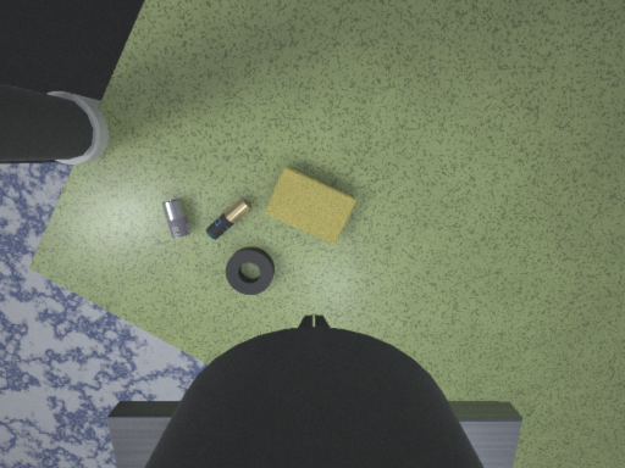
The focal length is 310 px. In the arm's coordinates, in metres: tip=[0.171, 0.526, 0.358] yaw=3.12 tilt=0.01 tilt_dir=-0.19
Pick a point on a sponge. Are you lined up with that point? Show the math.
Sponge: pixel (310, 205)
Where the gripper would land: (316, 208)
Error right in the picture ≈ -0.008 m
Error up in the picture ≈ 0.004 m
Picture right, in the arm's axes = (cos(yaw), sin(yaw)) = (cos(3.12), sin(3.12)) = (-1.000, 0.022)
Picture up, in the arm's axes = (-sin(yaw), cos(yaw)) = (-0.022, -1.000)
Move = error right × picture right + error up × picture up = -0.008 × (-1.000, 0.022) + 0.004 × (-0.022, -1.000) = (0.008, -0.004) m
Goal = tip + move = (0.171, 0.526) + (0.008, -0.004) = (0.179, 0.522) m
Distance to move = √(0.008² + (-0.004)²) = 0.009 m
Lined up (within 0.02 m)? 0.009 < 0.02, so yes
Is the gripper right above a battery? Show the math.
Battery: pixel (228, 218)
Where the gripper would land: (316, 208)
Error right in the picture ≈ -0.120 m
Error up in the picture ≈ -0.016 m
Picture right, in the arm's axes = (cos(yaw), sin(yaw)) = (cos(3.12), sin(3.12)) = (-1.000, 0.022)
Picture up, in the arm's axes = (-sin(yaw), cos(yaw)) = (-0.022, -1.000)
Move = error right × picture right + error up × picture up = -0.120 × (-1.000, 0.022) + (-0.016) × (-0.022, -1.000) = (0.120, 0.013) m
Goal = tip + move = (0.171, 0.526) + (0.120, 0.013) = (0.291, 0.539) m
Distance to move = √(0.120² + 0.013²) = 0.121 m
Lined up (within 0.02 m)? 0.121 ≥ 0.02, so no
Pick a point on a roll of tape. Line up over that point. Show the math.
Roll of tape: pixel (247, 282)
Where the gripper would land: (316, 208)
Error right in the picture ≈ -0.102 m
Error up in the picture ≈ -0.111 m
Picture right, in the arm's axes = (cos(yaw), sin(yaw)) = (cos(3.12), sin(3.12)) = (-1.000, 0.022)
Picture up, in the arm's axes = (-sin(yaw), cos(yaw)) = (-0.022, -1.000)
Move = error right × picture right + error up × picture up = -0.102 × (-1.000, 0.022) + (-0.111) × (-0.022, -1.000) = (0.104, 0.109) m
Goal = tip + move = (0.171, 0.526) + (0.104, 0.109) = (0.275, 0.635) m
Distance to move = √(0.104² + 0.109²) = 0.151 m
Already lined up (within 0.02 m)? 0.151 ≥ 0.02, so no
